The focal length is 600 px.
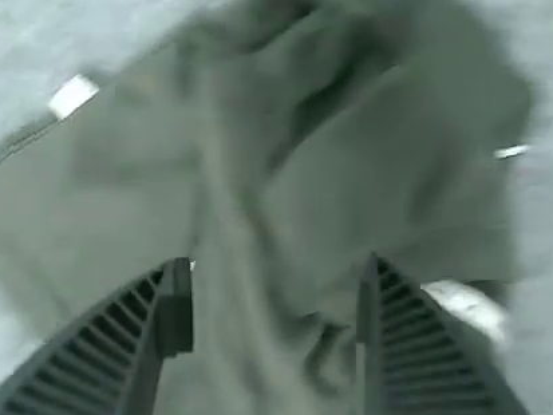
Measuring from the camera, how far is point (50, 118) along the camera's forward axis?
264mm

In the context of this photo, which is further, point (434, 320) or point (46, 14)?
point (46, 14)

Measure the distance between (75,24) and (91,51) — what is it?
14 millimetres

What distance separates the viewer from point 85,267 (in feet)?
0.869

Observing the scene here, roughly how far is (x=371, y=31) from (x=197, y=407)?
178 millimetres

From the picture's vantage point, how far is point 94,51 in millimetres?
262

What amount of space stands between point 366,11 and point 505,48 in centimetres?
6.0

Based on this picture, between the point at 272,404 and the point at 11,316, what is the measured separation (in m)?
0.123

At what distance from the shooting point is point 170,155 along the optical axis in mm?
258

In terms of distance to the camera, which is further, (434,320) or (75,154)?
(75,154)

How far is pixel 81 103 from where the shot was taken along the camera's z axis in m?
0.263

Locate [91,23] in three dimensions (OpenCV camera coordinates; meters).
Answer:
(-0.083, -0.083, 0.261)

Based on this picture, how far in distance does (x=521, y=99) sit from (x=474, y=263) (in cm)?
7.0

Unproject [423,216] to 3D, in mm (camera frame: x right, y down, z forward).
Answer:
(57, 3, 242)

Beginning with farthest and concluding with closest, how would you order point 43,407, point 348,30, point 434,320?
point 348,30
point 434,320
point 43,407

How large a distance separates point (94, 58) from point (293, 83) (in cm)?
9.3

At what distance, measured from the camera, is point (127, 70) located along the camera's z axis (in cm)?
26.1

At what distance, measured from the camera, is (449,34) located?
0.836 ft

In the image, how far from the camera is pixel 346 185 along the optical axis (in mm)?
247

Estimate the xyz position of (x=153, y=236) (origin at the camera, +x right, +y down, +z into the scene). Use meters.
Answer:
(-0.052, 0.012, 0.254)

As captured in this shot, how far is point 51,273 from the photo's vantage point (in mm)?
267

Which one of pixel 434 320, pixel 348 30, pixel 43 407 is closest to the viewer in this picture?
pixel 43 407

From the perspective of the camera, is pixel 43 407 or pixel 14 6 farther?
pixel 14 6
